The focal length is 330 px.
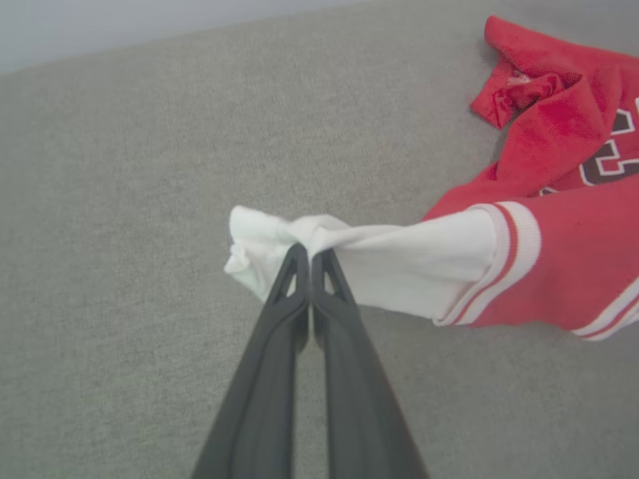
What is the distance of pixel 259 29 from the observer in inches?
13.16

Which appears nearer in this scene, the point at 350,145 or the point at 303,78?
the point at 350,145

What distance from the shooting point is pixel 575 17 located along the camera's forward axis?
33.4cm

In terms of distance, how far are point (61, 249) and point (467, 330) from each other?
278 mm

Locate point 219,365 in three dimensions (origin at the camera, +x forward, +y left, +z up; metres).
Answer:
(0.194, 0.058, -0.074)

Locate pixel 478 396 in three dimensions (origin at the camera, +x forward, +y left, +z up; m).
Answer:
(0.190, -0.093, -0.092)

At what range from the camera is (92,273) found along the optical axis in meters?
0.218

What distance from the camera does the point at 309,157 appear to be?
25.1 centimetres

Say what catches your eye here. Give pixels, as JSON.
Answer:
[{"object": "white sleeve", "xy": [408, 266]}]

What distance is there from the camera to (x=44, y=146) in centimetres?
27.1

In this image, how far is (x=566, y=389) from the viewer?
0.191 meters

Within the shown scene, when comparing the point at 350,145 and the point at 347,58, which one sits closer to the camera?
the point at 350,145

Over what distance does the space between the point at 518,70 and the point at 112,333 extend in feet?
1.200

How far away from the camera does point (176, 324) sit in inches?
7.98

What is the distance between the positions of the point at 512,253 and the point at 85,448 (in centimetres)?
23.8

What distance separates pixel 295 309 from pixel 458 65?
0.312 meters

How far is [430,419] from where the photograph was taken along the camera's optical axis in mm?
186

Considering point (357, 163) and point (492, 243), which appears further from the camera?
point (357, 163)
